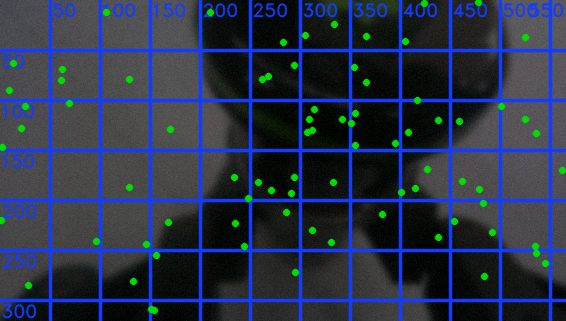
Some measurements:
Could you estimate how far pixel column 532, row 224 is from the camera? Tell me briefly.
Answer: 0.134 m or so.
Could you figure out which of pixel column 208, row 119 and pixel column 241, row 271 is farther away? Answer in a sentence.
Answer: The farther one is pixel column 208, row 119.
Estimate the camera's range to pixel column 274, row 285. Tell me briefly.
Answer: Close to 0.125 m.
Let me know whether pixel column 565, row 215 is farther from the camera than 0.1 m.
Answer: Yes.
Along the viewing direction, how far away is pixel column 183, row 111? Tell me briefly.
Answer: Maybe 0.172 m.
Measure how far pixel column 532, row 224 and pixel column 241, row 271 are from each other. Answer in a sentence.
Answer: That's roughly 0.138 m.
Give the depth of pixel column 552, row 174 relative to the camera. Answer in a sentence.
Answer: Pixel column 552, row 174 sits about 0.145 m away.
